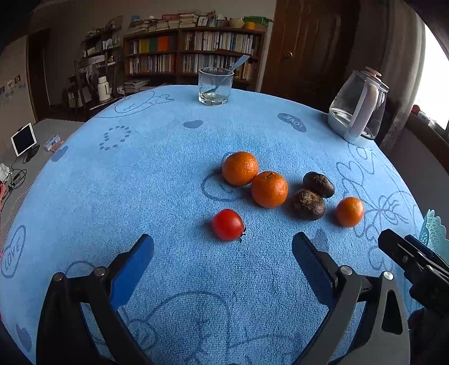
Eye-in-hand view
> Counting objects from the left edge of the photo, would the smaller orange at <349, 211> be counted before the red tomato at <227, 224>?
no
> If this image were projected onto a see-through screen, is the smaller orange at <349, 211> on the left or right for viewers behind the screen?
left
